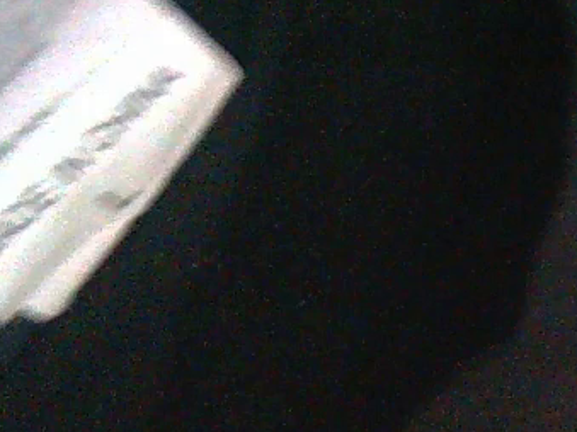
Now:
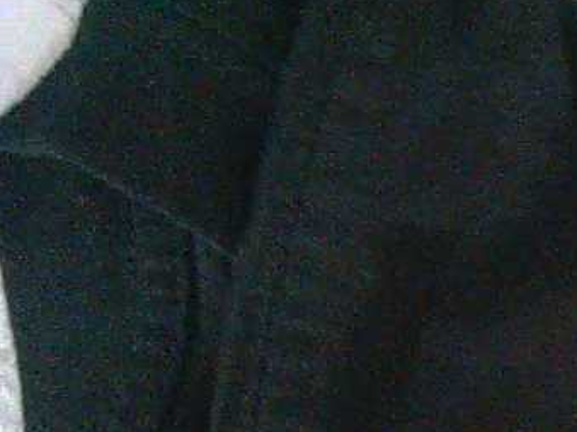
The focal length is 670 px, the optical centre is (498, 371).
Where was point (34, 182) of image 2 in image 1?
out of view
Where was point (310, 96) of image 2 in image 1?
moved
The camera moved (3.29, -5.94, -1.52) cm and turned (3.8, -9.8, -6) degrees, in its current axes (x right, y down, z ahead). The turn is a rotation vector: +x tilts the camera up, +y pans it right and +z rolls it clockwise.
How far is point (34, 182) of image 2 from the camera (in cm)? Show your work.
Same point in image 1: out of view, so can't triangulate
Depth: about 9.1 cm
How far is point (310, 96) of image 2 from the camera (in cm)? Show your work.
Same point in image 1: it moved, so can't triangulate
Depth: about 9.5 cm
